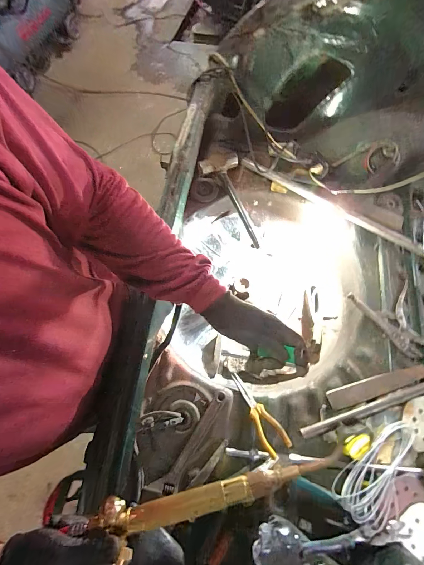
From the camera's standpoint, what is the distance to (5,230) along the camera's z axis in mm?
232

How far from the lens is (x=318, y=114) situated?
2.902 feet

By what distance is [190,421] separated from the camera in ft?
2.188

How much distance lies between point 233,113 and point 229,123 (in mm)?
43

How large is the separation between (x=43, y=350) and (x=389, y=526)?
0.722 meters

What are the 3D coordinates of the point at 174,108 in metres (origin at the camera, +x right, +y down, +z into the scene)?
(-0.320, -1.488, 2.354)

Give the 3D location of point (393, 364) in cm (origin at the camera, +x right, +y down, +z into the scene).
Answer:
(45.2, 20.4, 69.3)

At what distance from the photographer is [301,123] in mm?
926

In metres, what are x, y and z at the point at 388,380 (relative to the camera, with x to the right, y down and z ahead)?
(0.441, 0.244, 0.693)

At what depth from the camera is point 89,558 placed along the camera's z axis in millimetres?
308

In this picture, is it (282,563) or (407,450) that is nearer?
(282,563)

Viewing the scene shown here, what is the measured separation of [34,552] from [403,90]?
3.933 ft

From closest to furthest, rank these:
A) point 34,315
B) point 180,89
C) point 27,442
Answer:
point 34,315 < point 27,442 < point 180,89

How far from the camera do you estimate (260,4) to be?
0.675 m

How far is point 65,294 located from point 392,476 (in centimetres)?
72.3

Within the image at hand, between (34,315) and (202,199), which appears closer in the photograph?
(34,315)

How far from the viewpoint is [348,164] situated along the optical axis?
33.35 inches

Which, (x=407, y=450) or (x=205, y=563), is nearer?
(x=205, y=563)

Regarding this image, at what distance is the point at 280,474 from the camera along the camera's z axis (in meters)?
0.351

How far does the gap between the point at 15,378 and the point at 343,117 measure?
1033 millimetres

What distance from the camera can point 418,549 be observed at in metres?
0.556

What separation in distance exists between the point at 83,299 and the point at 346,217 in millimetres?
794

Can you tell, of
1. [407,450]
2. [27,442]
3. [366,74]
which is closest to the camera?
[27,442]
